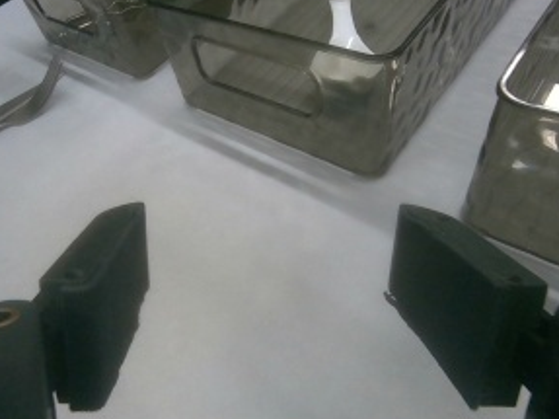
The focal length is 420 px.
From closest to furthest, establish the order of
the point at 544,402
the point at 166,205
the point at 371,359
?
1. the point at 544,402
2. the point at 371,359
3. the point at 166,205

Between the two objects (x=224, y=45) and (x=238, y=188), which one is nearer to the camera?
(x=224, y=45)

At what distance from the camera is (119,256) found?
0.08 m

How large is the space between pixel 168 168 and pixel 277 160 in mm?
68

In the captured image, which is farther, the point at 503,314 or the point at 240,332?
the point at 240,332

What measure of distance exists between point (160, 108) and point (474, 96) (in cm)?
20.2

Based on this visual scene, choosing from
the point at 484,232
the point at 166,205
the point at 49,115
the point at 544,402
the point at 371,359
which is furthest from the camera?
the point at 49,115

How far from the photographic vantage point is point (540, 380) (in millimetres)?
71

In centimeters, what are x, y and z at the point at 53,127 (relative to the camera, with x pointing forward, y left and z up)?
(29.7, 16.8, 6.1)

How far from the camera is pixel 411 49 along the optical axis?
0.604 ft

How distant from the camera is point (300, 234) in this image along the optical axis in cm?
21.9

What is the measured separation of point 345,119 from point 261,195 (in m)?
0.06

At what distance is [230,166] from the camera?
25.3 centimetres

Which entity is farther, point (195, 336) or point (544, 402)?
point (195, 336)

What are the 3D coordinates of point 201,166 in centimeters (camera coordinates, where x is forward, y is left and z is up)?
(25.6, 4.8, 2.6)

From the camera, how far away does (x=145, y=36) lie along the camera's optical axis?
29.9 centimetres

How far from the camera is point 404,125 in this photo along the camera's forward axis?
0.737ft

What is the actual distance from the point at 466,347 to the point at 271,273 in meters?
0.13

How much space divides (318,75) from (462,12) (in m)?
0.09

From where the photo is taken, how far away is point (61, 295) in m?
0.06

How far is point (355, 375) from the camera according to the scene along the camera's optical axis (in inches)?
6.95

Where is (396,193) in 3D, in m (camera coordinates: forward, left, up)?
(0.228, -0.060, 0.008)

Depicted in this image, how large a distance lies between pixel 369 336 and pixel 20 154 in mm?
260
